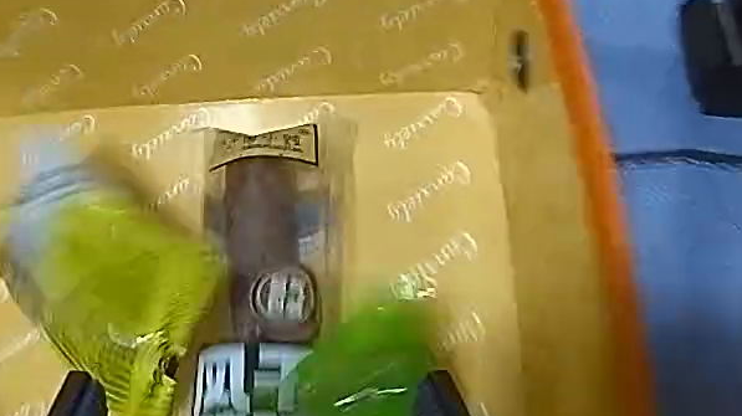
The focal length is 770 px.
(1) Turn this picture through a full turn: is the box located at column 583, row 144 then on the right or left of it?
Solution: right
(2) On which side should I place a label so it stays clear of the yellow-green packet located at column 122, row 306, right or left?
Solution: right
(3) To back away from the yellow-green packet located at column 122, row 306, should the gripper move toward the right or left side of the image?
Solution: right
